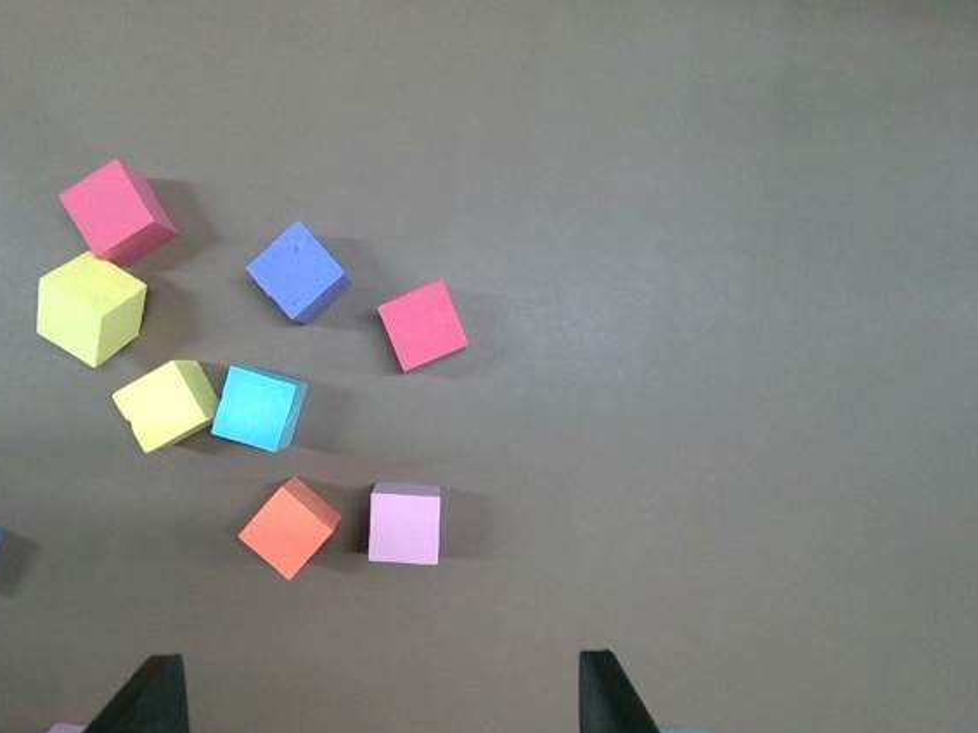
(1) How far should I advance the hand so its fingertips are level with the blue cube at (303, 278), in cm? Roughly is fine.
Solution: approximately 41 centimetres
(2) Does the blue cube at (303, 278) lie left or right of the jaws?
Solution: left
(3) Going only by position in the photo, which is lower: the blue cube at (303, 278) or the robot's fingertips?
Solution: the robot's fingertips
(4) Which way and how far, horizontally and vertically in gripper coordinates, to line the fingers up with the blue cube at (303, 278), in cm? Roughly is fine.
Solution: 9 centimetres to the left, 13 centimetres up
